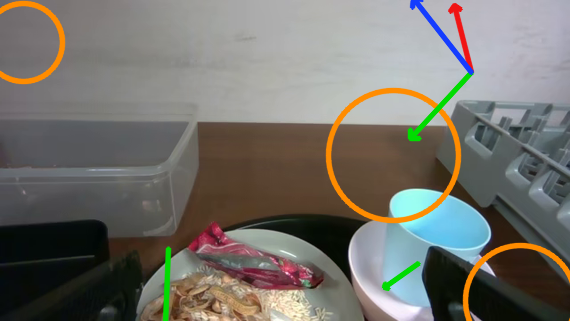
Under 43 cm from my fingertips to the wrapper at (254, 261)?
Yes.
